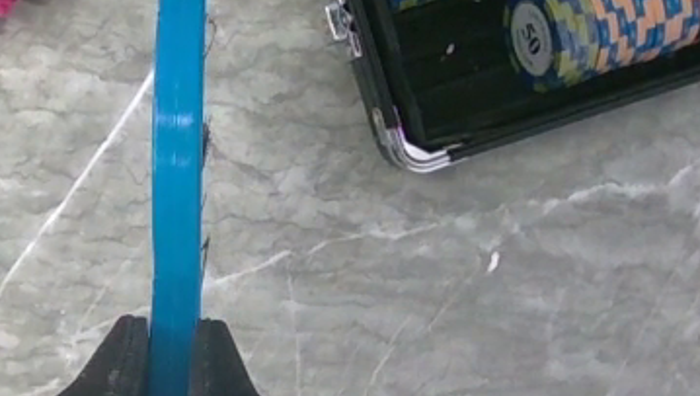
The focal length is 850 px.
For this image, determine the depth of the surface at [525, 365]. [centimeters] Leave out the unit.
36.1
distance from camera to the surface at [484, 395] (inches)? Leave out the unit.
14.1
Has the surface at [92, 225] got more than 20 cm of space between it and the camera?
yep
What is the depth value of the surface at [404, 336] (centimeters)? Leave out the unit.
35.1
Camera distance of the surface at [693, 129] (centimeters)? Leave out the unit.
36.8
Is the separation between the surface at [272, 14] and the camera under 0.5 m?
yep
